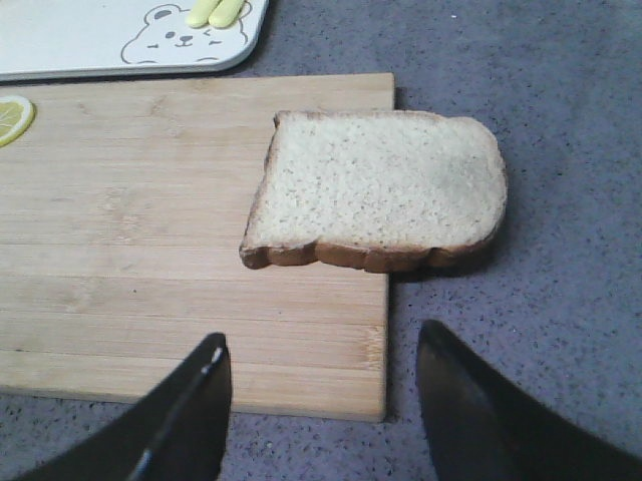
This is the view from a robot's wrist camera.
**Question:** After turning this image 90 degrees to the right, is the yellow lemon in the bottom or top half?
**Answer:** top

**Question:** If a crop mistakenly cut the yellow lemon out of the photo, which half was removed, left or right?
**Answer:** left

